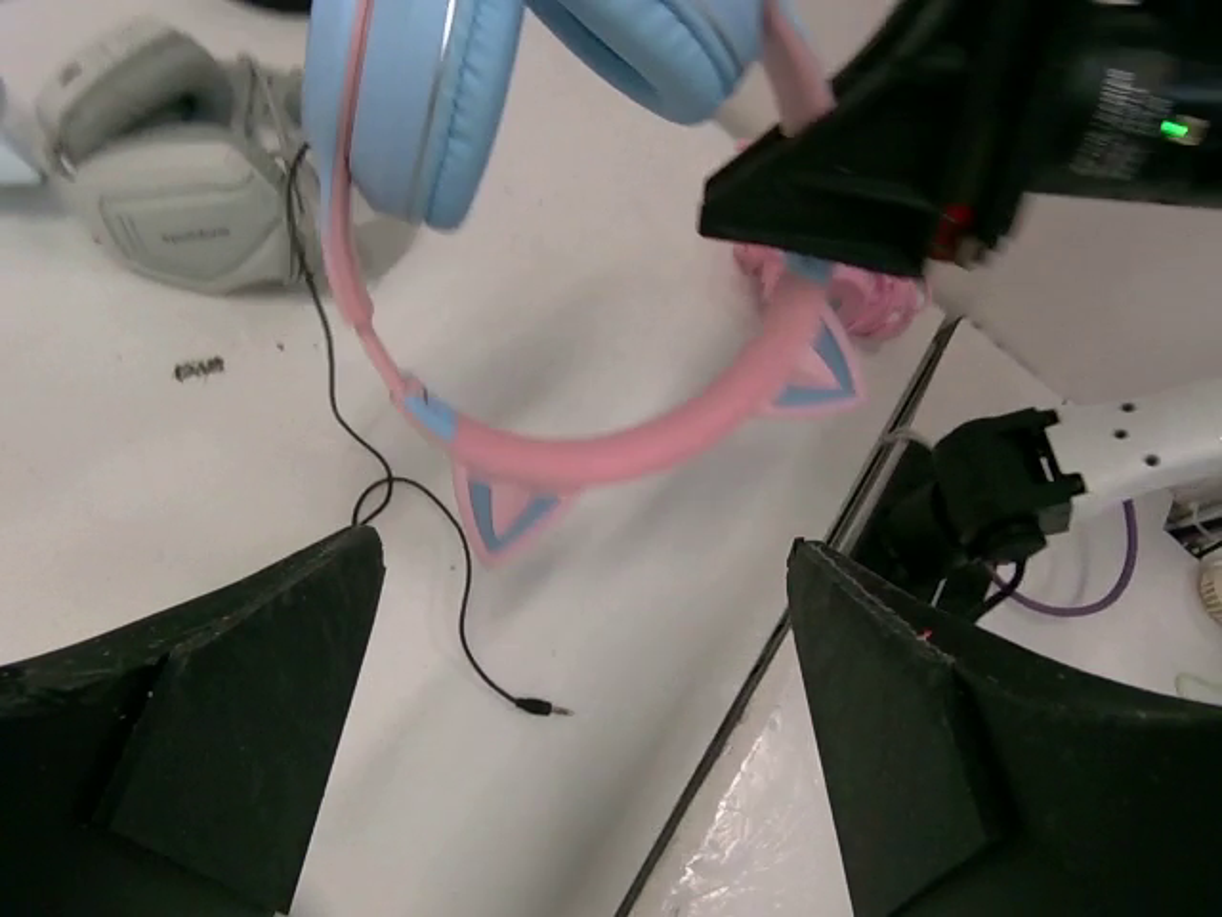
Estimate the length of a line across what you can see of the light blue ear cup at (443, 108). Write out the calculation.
Real size ≈ 3.7 cm
Edges: (360, 96), (498, 117)
Size in pixels = sqrt((498 - 360)^2 + (117 - 96)^2) = 140 px
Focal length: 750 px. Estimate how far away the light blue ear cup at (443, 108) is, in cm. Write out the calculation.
Depth = focal length * real size / size in pixels = 750 * 3.7 / 140 = 19.8 cm
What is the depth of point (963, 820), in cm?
7.5
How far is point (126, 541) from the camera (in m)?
0.392
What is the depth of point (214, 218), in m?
0.419
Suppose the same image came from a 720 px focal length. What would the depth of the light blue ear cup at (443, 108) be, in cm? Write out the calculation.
Depth = focal length * real size / size in pixels = 720 * 3.7 / 140 = 19.0 cm
